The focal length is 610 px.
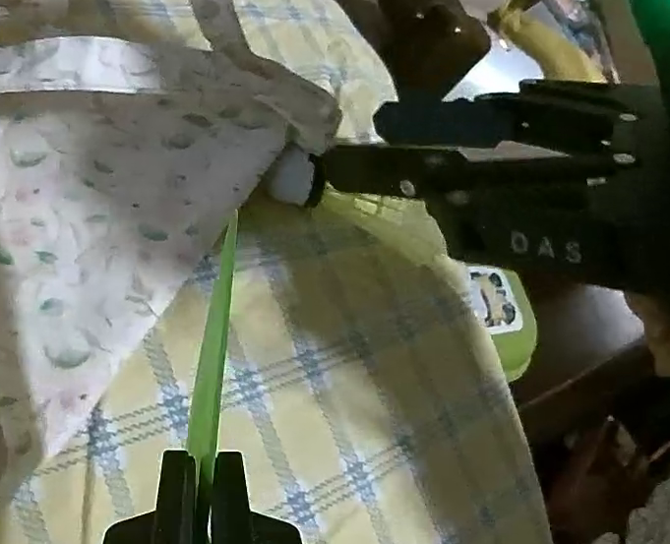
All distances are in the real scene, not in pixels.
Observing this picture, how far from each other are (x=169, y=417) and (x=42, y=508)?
5.2 cm

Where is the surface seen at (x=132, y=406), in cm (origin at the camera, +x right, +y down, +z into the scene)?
(-6.3, 4.3, 18.0)

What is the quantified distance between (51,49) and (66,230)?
63 millimetres

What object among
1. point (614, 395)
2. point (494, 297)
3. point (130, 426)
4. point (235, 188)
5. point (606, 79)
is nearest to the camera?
point (130, 426)

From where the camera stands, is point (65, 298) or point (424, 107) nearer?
point (65, 298)

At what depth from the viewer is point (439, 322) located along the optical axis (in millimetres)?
285

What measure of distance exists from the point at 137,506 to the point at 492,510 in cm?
16.4

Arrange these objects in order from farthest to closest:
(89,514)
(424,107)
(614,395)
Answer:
(614,395) > (424,107) > (89,514)

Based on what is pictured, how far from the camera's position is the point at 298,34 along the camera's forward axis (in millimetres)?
324

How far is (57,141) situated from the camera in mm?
191

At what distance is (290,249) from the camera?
249mm

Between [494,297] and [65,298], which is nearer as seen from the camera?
[65,298]

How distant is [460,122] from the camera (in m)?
0.237

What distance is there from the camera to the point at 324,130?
8.93 inches

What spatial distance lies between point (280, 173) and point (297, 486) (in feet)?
0.397

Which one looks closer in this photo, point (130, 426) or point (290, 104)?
point (130, 426)

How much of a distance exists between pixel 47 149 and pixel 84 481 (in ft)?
0.369

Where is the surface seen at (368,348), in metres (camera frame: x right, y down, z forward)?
(0.014, 0.031, 0.252)

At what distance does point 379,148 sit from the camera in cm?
21.2

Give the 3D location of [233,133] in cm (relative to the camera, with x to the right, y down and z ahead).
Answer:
(-3.7, -5.3, 22.6)

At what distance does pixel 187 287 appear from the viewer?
8.36 inches

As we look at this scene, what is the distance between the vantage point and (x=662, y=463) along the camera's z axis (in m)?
0.998

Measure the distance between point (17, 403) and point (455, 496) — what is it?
0.596 feet
